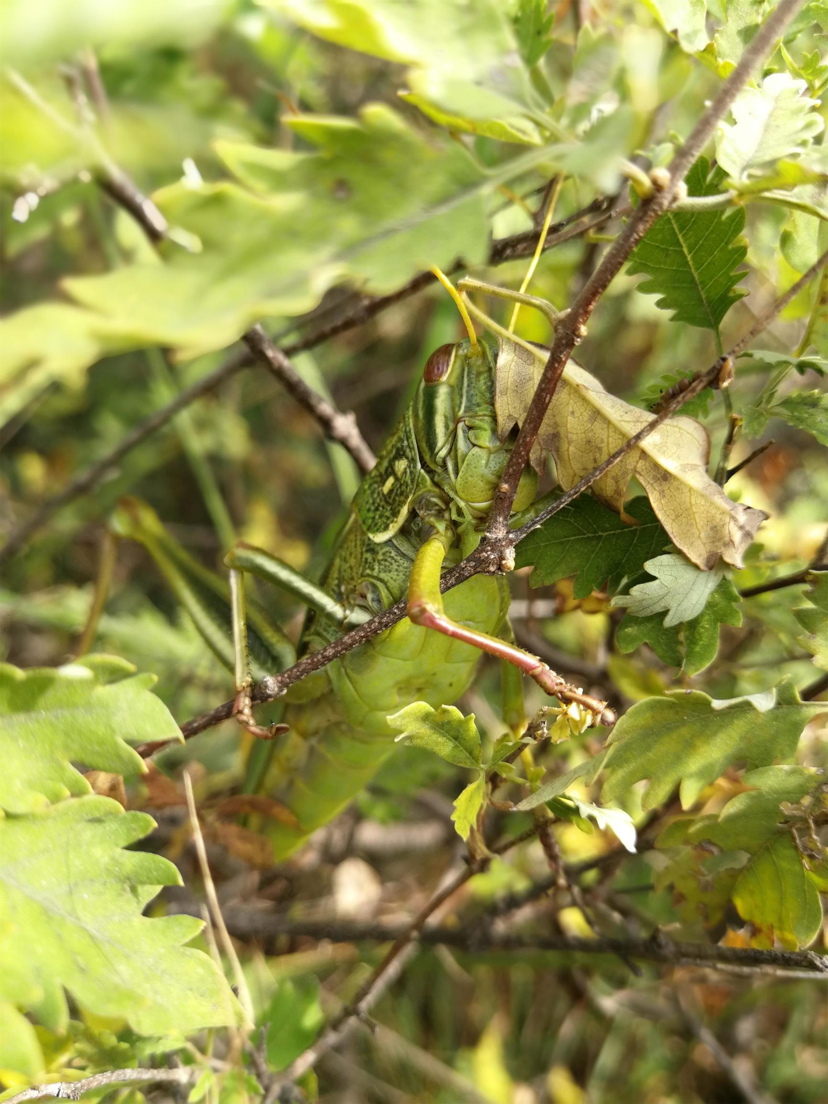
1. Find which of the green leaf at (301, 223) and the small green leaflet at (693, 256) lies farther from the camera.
small green leaflet
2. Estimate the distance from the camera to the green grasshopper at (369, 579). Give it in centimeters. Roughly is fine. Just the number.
15
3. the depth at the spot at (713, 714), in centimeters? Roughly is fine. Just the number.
12
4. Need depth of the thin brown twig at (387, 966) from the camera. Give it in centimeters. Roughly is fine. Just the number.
14
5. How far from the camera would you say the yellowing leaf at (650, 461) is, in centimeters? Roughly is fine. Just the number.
12
